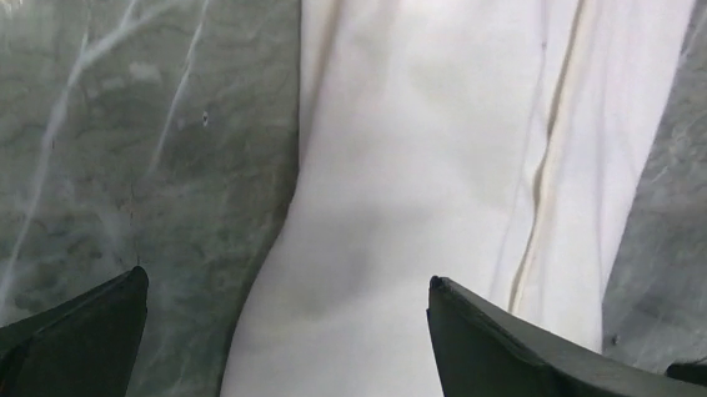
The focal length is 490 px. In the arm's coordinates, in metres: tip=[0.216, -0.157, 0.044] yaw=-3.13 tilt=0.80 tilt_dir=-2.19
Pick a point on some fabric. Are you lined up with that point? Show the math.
Fabric: at (489, 64)
Going straight down, the gripper lands at: (241, 253)
Gap right in the image ≈ 0.109 m
Gap up in the image ≈ 0.070 m
Image right, in the arm's axes = (cos(yaw), sin(yaw)) = (cos(-3.13), sin(-3.13)) = (-1.000, -0.012)
Image up, in the arm's axes = (-sin(yaw), cos(yaw)) = (0.012, -1.000)
Move = gap right · image right + gap up · image up = 0.109 · (-1.000, -0.012) + 0.070 · (0.012, -1.000) = (-0.108, -0.071) m
New position = tip + move = (0.216, -0.157) + (-0.108, -0.071) = (0.108, -0.228) m
Length of the move = √((-0.108)² + (-0.071)²) = 0.129 m
Lined up (within 0.02 m)? 0.129 ≥ 0.02, so no
